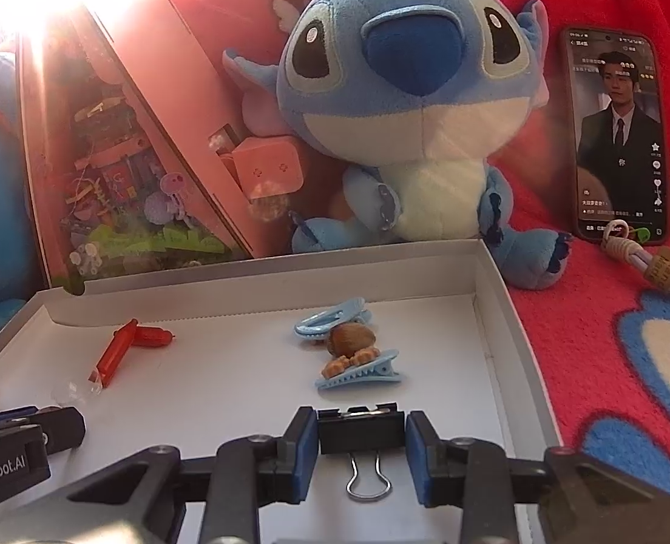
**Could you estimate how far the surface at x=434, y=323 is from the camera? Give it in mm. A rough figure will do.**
224

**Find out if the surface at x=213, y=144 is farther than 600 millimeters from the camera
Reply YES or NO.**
NO

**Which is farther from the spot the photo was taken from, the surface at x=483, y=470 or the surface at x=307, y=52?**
surface at x=307, y=52

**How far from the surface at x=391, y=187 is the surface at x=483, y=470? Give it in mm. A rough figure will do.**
180

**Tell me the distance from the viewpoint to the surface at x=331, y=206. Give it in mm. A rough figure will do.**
268

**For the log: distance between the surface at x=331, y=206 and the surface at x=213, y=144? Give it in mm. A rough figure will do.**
81

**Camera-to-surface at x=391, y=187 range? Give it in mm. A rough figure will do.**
238

